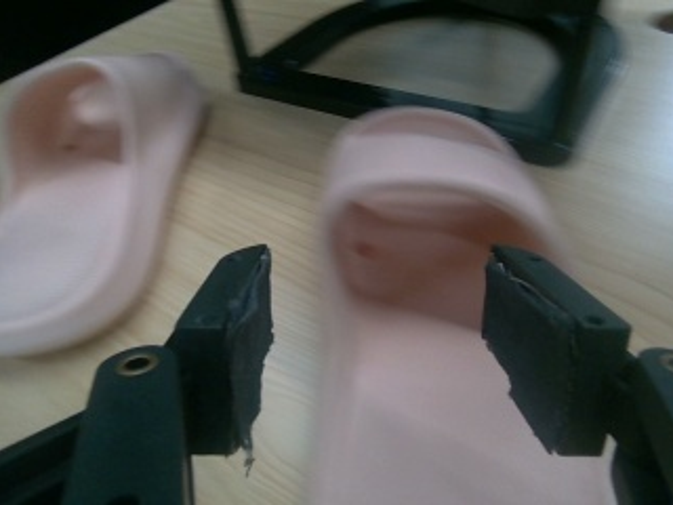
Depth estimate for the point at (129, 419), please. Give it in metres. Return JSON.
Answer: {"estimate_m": 0.056}
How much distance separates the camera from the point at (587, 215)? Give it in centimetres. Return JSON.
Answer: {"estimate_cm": 23.3}
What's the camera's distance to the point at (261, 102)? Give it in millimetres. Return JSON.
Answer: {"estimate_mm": 360}
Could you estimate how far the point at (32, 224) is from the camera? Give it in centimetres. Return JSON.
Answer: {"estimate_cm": 27.6}
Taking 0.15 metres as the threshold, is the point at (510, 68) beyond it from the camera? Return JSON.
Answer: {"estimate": true}
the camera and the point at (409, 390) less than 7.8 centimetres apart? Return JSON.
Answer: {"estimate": false}
